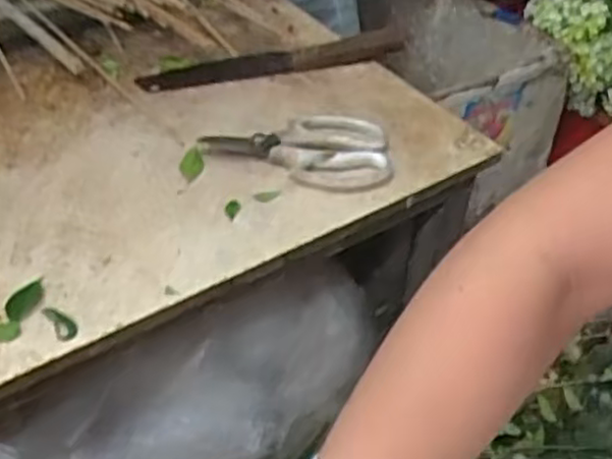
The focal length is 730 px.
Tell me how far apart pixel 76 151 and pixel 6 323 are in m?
0.212

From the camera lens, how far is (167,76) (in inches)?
29.74

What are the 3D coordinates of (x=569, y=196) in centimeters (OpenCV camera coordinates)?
(10.9, -1.3, 29.9)

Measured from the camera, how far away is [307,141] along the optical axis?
0.646 metres

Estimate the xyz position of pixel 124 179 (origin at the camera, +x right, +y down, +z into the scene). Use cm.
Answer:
(-15.4, -4.2, 63.0)

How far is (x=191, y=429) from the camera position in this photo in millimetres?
645

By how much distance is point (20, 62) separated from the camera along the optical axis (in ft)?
2.596

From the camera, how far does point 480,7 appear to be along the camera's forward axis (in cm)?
109.2

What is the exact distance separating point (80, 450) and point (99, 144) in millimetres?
265

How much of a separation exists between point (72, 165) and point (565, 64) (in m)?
0.660

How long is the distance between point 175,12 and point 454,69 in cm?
53.0

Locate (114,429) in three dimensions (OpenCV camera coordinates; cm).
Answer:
(-15.8, 16.6, 61.3)

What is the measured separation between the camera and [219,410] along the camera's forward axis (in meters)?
0.661

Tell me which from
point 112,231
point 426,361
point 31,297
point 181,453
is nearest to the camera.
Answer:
point 426,361

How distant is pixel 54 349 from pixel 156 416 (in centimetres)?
17.7

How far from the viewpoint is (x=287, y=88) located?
0.745 m

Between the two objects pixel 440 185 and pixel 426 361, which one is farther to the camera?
pixel 440 185

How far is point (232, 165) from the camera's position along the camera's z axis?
63.7 cm

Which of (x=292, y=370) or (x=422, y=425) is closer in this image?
(x=422, y=425)

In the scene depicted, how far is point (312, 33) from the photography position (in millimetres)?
847

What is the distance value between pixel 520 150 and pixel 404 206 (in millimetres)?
474

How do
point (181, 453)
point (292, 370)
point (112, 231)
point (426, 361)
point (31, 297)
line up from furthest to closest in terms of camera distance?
point (292, 370) > point (181, 453) > point (112, 231) > point (31, 297) > point (426, 361)

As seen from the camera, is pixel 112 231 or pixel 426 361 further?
pixel 112 231
